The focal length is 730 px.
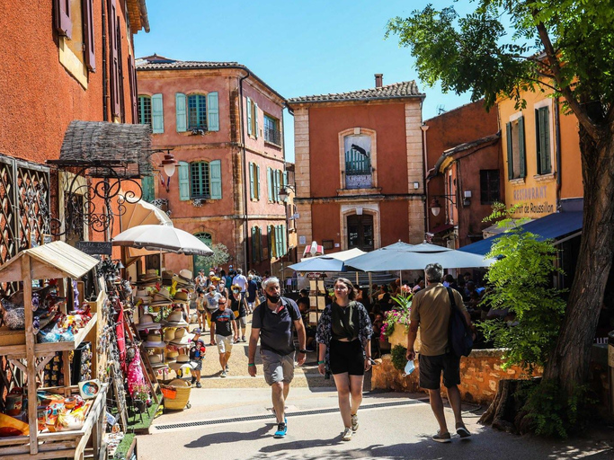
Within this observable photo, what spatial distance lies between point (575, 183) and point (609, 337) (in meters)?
8.81

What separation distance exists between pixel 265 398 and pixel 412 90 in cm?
2199

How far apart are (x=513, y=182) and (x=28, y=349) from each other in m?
16.8

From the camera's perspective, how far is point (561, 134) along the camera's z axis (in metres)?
15.4

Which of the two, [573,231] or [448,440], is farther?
[573,231]

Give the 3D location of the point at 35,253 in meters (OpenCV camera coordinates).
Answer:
(-1.73, 0.15, 4.66)

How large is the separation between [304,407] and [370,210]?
21.4 m

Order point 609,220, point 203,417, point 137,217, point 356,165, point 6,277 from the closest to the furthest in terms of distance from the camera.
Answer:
point 6,277 < point 609,220 < point 203,417 < point 137,217 < point 356,165

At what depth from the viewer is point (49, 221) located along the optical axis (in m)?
7.52

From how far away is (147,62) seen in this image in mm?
34731

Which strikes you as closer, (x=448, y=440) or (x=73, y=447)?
(x=73, y=447)

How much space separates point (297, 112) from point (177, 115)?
5.85m

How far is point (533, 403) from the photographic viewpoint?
22.0 feet

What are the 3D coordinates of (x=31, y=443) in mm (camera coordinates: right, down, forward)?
(-1755, 1362, 4652)

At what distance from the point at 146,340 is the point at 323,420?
3220 mm

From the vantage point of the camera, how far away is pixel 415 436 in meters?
7.20

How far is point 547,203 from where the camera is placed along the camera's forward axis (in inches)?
643

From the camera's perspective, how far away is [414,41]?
26.8 ft

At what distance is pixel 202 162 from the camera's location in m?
32.9

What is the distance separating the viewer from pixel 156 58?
123ft

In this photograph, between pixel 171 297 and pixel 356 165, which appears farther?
pixel 356 165

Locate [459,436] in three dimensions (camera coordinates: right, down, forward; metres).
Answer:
(1.47, 1.98, 7.02)

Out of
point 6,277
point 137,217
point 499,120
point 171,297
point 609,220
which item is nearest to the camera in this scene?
point 6,277
